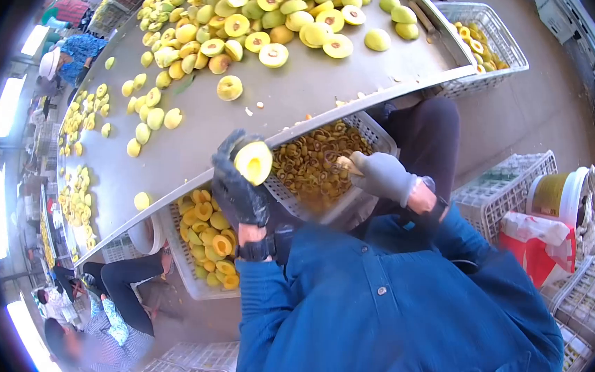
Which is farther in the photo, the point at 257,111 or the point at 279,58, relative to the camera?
the point at 257,111

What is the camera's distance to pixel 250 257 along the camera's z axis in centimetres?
32.9

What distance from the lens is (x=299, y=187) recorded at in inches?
30.50

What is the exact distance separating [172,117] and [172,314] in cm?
120.8

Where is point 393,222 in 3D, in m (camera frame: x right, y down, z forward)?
(0.192, 0.075, 0.397)

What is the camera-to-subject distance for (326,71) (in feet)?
1.451

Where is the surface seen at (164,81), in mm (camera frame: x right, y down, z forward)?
(-431, -330, 525)

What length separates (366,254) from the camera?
354mm

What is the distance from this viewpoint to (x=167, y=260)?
987 mm

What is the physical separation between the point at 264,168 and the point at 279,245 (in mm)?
131

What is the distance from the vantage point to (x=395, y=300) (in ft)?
0.703

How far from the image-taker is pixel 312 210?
2.445 feet

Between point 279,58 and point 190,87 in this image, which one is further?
point 190,87

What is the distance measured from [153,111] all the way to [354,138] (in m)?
0.678

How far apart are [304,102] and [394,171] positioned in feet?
0.817

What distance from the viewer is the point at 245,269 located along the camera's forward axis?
33.6 centimetres

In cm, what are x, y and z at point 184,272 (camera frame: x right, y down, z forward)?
(-45.1, 33.6, 71.7)

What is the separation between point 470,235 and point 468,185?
0.603m

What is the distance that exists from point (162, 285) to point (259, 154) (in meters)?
1.267

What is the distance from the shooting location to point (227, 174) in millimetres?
284
